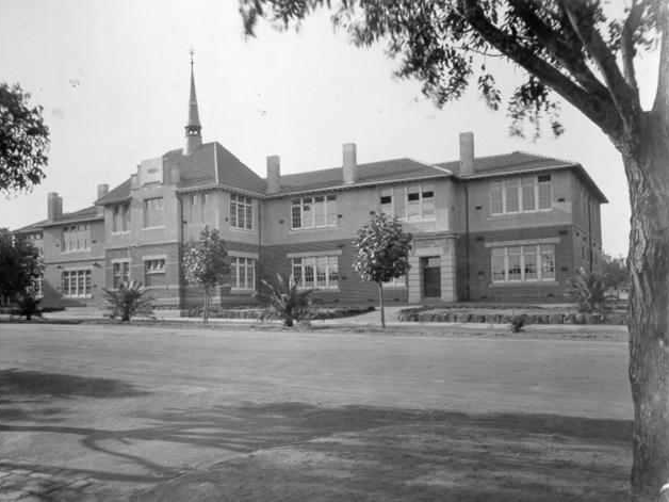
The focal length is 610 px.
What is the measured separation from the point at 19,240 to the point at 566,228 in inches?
1465

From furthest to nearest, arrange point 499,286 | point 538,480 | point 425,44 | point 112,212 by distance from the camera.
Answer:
1. point 112,212
2. point 499,286
3. point 425,44
4. point 538,480

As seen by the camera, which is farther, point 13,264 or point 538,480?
point 13,264

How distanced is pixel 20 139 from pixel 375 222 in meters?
16.1

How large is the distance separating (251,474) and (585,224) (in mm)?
36242

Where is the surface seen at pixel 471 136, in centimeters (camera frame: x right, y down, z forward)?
(795, -662, 3551)

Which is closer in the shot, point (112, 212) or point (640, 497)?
point (640, 497)

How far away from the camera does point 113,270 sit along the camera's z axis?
42.5 metres

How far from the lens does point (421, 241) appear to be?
116 feet

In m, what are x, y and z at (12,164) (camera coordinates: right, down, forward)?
(-4.82, -1.29, 9.12)

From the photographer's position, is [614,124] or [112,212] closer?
[614,124]

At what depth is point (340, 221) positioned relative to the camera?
38.3 meters

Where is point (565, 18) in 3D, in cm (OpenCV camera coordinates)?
(183, -184, 485)

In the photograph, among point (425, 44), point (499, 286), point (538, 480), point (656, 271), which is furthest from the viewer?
point (499, 286)

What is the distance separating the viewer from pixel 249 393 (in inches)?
356

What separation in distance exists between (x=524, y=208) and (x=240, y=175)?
18.4 metres

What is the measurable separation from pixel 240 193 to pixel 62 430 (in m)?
32.6

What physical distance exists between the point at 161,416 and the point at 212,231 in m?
21.8

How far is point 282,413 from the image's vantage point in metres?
7.66

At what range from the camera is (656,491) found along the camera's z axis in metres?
3.72

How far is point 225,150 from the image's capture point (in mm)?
42393

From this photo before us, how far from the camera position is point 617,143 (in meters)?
4.00

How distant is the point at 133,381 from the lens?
10455 millimetres
